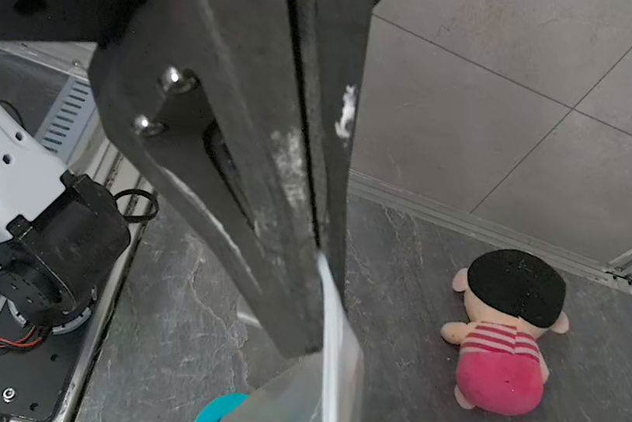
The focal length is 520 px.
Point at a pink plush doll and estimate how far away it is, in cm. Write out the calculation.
Position in the image: (514, 290)
Edges: (485, 408), (524, 252)
Size in the image = √((524 - 485)² + (408 - 252)²) = 161 px
Actual size ≈ 17.2 cm
Depth = focal length × actual size / size in the image = 520 × 17.2 / 161 = 55.6 cm
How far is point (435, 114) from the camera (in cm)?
66.6
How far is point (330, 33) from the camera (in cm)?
11.6
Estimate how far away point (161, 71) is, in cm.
11.7
